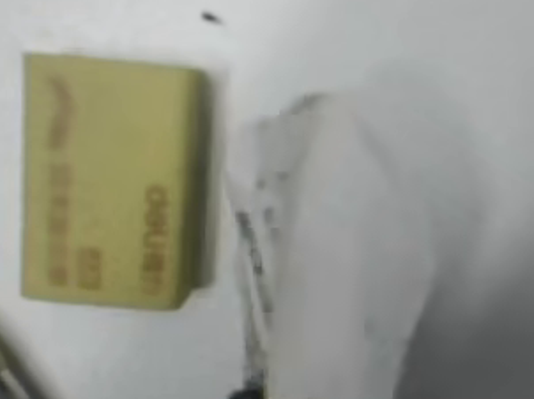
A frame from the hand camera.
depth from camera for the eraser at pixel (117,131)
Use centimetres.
10.5
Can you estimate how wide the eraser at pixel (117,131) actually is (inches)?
0.9
